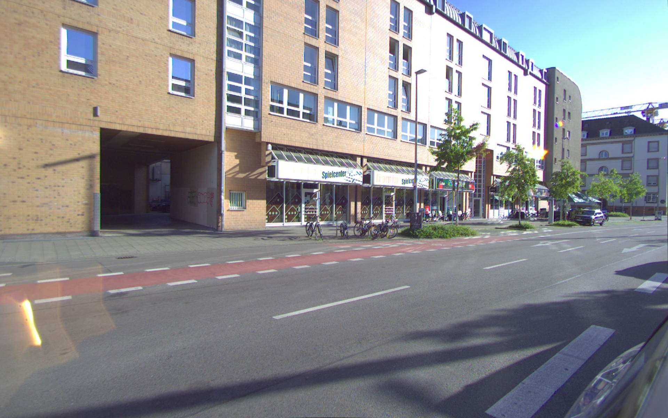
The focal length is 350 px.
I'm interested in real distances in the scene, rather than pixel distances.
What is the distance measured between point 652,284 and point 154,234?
640 inches

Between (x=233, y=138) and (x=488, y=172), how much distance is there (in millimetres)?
29138

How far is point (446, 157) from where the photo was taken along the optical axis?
20670 millimetres

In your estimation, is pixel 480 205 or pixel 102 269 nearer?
pixel 102 269

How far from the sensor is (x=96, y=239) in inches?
503

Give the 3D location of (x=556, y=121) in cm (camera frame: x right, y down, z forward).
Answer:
(3070, -1084, 4681)

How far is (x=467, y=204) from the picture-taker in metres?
34.7

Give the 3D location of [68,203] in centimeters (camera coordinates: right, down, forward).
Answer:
(-1018, -4, 1346)

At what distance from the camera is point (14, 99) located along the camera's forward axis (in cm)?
1242

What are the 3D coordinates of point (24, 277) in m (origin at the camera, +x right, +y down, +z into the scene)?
(-6.43, 1.46, 7.27)

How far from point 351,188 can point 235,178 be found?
869 cm

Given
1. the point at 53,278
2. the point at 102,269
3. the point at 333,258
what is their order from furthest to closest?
the point at 333,258 > the point at 102,269 > the point at 53,278

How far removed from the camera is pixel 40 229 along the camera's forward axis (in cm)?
1293

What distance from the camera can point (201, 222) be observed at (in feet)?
62.7

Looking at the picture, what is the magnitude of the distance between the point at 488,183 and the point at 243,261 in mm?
34159

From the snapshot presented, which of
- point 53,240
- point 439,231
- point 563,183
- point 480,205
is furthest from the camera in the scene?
point 480,205

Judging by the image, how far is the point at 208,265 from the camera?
8789mm

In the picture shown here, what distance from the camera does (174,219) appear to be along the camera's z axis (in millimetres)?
21394

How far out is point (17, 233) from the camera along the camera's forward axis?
12525 millimetres

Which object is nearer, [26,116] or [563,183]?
[26,116]

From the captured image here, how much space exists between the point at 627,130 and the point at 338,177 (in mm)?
75851

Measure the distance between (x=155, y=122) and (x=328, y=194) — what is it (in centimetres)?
1136
